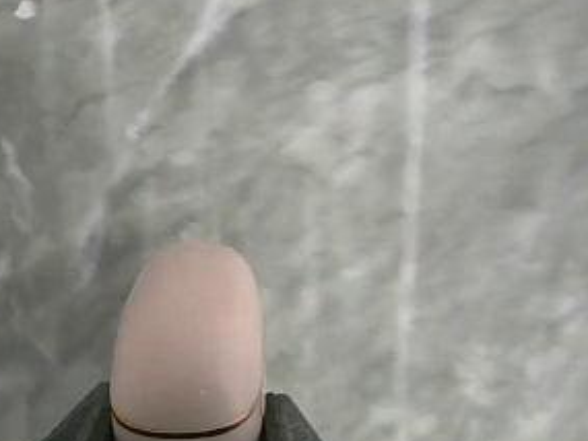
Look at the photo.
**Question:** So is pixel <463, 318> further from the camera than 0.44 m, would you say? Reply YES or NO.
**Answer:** NO.

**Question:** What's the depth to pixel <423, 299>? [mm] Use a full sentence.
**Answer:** The distance between the lens and pixel <423, 299> is 262 mm.

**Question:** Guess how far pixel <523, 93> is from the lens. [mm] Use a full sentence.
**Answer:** The camera is separated from pixel <523, 93> by 292 mm.

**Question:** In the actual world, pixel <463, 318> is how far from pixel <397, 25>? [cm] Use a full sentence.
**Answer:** From pixel <463, 318> to pixel <397, 25> it is 9.8 cm.

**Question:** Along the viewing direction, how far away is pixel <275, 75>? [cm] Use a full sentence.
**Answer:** Measured from the camera, pixel <275, 75> is 21.9 cm away.

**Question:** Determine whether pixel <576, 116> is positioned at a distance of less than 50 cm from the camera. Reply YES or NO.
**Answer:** YES.

